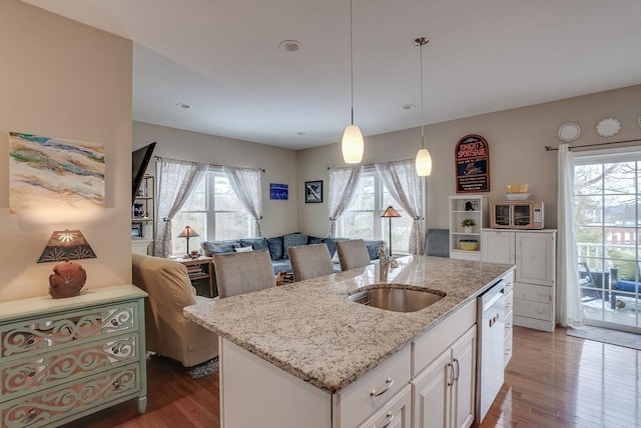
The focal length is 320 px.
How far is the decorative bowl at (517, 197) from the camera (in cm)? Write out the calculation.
Opposite edges: (505, 196), (529, 195)
True size ≈ 29.9 cm
Apparent size = √((529 − 505)² + (196 − 195)²) = 24 px
Distance from the camera = focal length × true size / apparent size = 320 × 29.9 / 24 = 398.7 cm
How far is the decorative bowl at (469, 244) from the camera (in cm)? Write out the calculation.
Opposite edges: (458, 244), (478, 245)
True size ≈ 27.7 cm
Apparent size = √((478 − 458)² + (245 − 244)²) = 20 px
Distance from the camera = focal length × true size / apparent size = 320 × 27.7 / 20 = 443.2 cm
